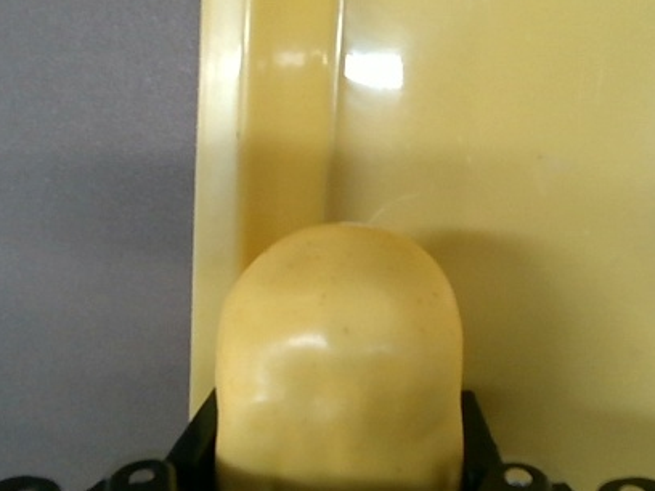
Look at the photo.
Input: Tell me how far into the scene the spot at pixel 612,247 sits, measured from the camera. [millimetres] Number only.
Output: 150
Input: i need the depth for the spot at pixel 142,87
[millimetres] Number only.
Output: 202
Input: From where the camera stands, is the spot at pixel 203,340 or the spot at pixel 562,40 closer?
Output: spot at pixel 562,40
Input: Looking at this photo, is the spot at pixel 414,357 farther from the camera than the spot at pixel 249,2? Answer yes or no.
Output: no
